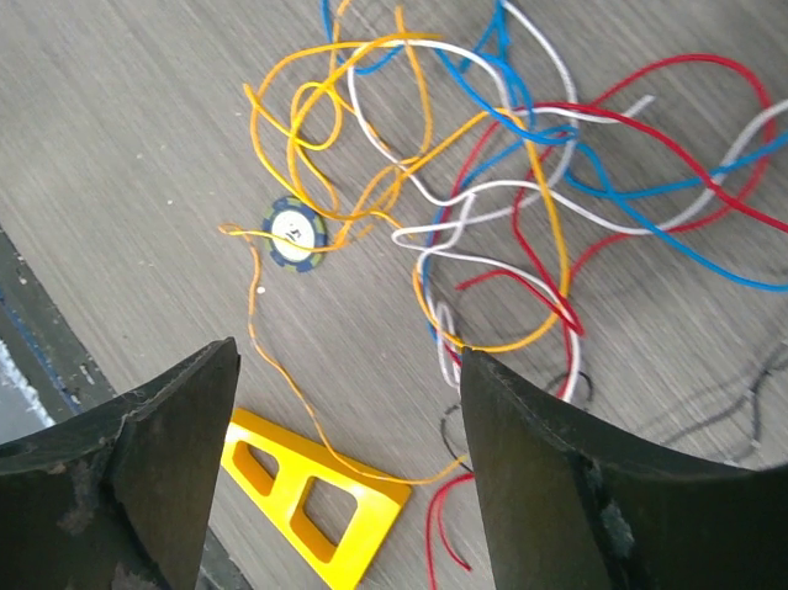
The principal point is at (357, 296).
Query: Describe the yellow triangle's position with the gripper's fingertips as the reference point: three values x, y, z in inches, camera axes x right, y down, z forward.
Result: -0.3, 5.6, 6.6
Query: Compute the offset of the blue-rimmed chip from the fingertips (where they meet when closed) in the camera frame, x right, y down, z forward, in inches.
Result: -1.2, -2.2, 5.0
